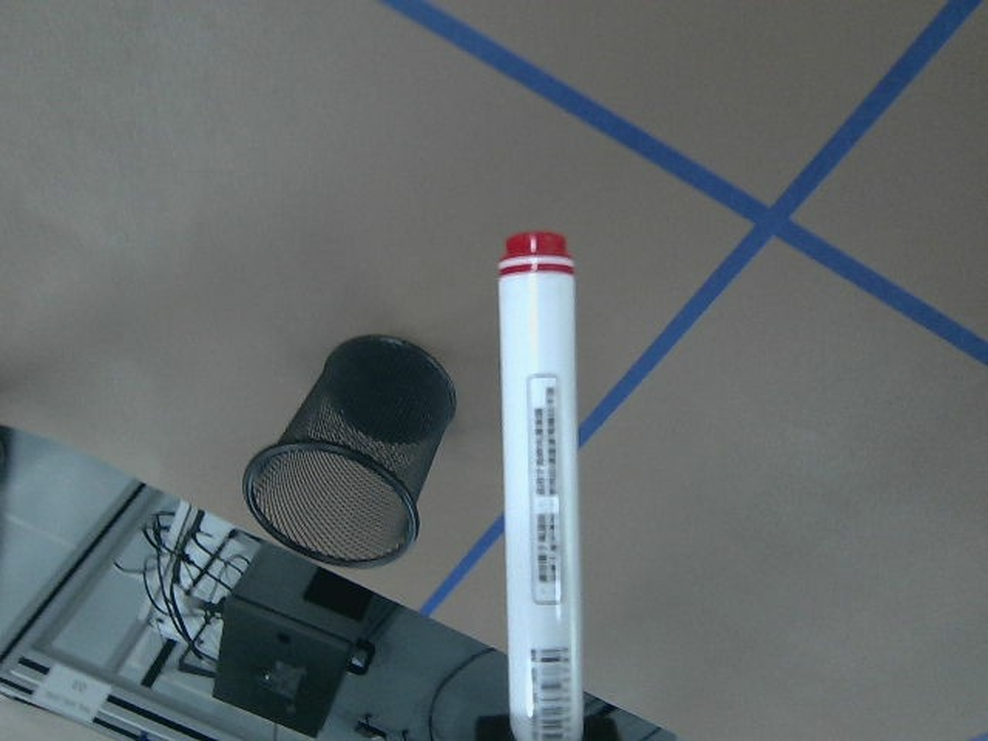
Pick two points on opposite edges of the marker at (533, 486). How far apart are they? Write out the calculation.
Real size ≈ 1.3 cm
Edge pixels: (505, 487), (576, 485)
Size in the image = √((576 - 505)² + (487 - 485)²) = 71 px
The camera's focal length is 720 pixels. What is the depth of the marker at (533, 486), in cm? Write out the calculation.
Depth = focal length · real size / size in the image = 720 · 1.3 / 71 = 13.2 cm
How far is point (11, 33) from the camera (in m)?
0.343
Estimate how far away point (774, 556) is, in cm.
45.5
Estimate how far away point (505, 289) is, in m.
0.134
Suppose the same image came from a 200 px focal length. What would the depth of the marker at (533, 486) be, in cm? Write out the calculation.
Depth = focal length · real size / size in the image = 200 · 1.3 / 71 = 3.7 cm
